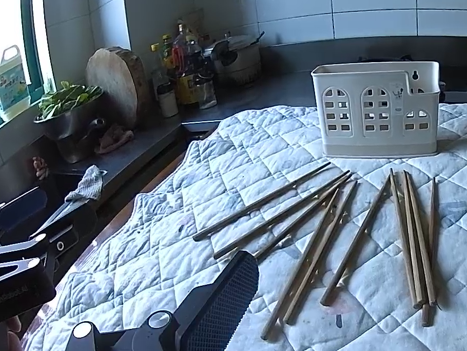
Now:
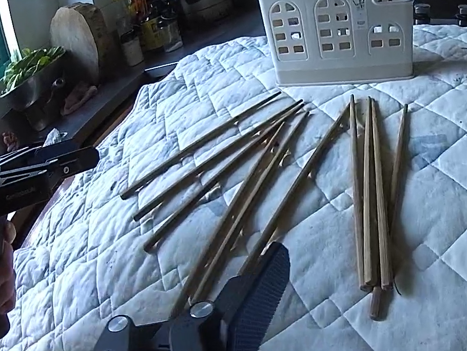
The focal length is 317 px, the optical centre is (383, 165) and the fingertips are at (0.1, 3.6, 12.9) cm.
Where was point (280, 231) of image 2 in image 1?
[349, 270]
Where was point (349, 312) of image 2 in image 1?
[406, 322]
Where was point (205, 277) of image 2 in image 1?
[292, 303]
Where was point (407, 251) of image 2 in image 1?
[443, 282]
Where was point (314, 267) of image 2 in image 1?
[379, 294]
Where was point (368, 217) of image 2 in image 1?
[415, 259]
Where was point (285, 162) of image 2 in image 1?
[344, 220]
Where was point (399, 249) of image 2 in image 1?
[437, 281]
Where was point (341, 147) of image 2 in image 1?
[387, 210]
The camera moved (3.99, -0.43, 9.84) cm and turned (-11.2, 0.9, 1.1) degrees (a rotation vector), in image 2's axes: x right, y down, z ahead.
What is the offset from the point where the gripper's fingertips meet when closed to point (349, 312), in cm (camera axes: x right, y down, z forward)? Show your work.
In image 1: (406, 322)
Lens distortion: too large to triangulate
Estimated depth ~ 18.1 cm
Right of the camera ~ -2.1 cm
Down from the camera ~ 9.1 cm
Offset = (right, down, depth) - fingertips = (-2.1, 9.1, 18.1) - (0.1, 3.6, 12.9) = (-2.2, 5.5, 5.2) cm
Would closing now pinch that exact spot? no
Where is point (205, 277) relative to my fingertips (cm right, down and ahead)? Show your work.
In image 1: (292, 303)
Lens distortion: too large to triangulate
Estimated depth ~ 19.0 cm
Right of the camera ~ -12.7 cm
Down from the camera ~ 8.0 cm
Offset = (right, down, depth) - fingertips = (-12.7, 8.0, 19.0) - (0.1, 3.6, 12.9) = (-12.8, 4.4, 6.1) cm
Would closing now pinch that exact spot? no
